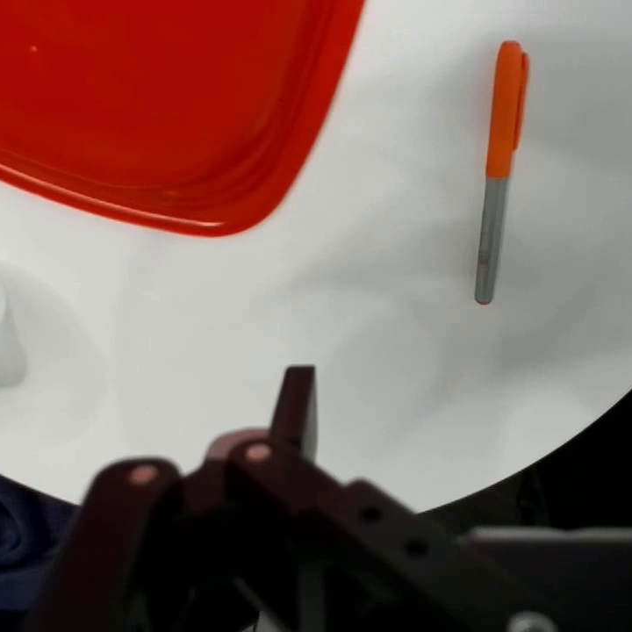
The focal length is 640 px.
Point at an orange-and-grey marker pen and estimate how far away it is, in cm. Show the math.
Pixel: (500, 167)
Endpoints: (485, 305), (514, 41)
Apparent size = sqrt((514 - 485)^2 + (305 - 41)^2) = 266 px
Real size ≈ 14.3 cm
Distance = focal length * real size / apparent size = 640 * 14.3 / 266 = 34.4 cm
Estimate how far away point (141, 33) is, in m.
0.31
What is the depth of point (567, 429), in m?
0.43
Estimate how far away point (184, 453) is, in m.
0.45
